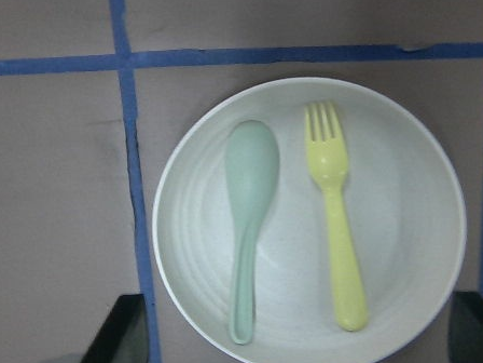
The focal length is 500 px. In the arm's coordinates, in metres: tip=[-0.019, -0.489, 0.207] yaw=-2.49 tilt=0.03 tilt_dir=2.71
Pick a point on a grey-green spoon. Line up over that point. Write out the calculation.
Grey-green spoon: pixel (250, 148)
Going straight down, the gripper lands at: (280, 176)
Error right in the picture ~ -0.019 m
Error up in the picture ~ 0.021 m
Picture right, in the arm's axes = (cos(yaw), sin(yaw)) = (cos(-2.49), sin(-2.49)) = (-0.795, -0.606)
Picture up, in the arm's axes = (-sin(yaw), cos(yaw)) = (0.606, -0.795)
Move = error right * picture right + error up * picture up = -0.019 * (-0.795, -0.606) + 0.021 * (0.606, -0.795) = (0.028, -0.005) m
Target = tip + move = (-0.019, -0.489) + (0.028, -0.005) = (0.009, -0.494) m
Distance to move = sqrt(0.028**2 + (-0.005)**2) = 0.028 m
Lined up to begin with (within 0.02 m)? 0.028 >= 0.02, so no
